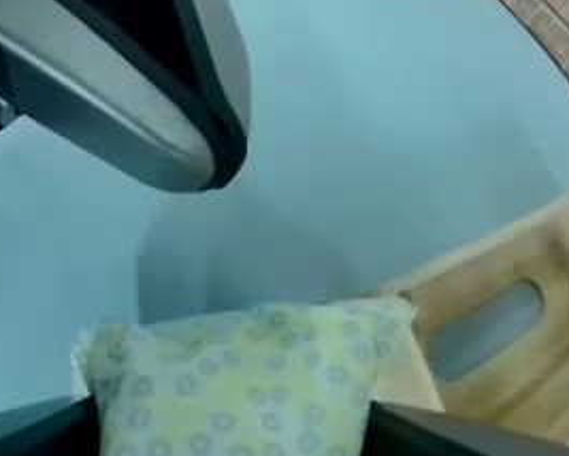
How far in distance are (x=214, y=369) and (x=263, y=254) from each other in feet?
0.479

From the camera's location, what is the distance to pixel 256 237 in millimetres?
217

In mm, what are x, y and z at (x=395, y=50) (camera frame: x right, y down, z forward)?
(128, -200, 337)

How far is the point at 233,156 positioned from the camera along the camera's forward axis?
0.102 metres

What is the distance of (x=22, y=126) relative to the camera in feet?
0.726

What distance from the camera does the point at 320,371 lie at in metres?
0.073

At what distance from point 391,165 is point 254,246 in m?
0.136

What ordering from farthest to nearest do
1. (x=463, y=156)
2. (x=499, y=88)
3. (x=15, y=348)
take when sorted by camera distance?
(x=499, y=88), (x=463, y=156), (x=15, y=348)

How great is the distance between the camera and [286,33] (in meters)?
0.318

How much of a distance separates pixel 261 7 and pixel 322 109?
17.1 cm

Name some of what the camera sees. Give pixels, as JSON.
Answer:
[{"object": "box", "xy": [548, 318]}, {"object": "pale yellow patterned tissue pack", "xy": [237, 425]}]

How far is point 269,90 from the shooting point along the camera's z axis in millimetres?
276

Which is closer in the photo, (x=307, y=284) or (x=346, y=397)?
(x=346, y=397)

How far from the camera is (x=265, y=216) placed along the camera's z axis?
22.5 centimetres

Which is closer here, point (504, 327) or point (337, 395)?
point (337, 395)

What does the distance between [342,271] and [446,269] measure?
3.11 inches

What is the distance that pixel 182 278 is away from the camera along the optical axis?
197mm

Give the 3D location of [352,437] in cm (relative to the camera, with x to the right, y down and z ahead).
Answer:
(1.8, 5.1, 7.1)
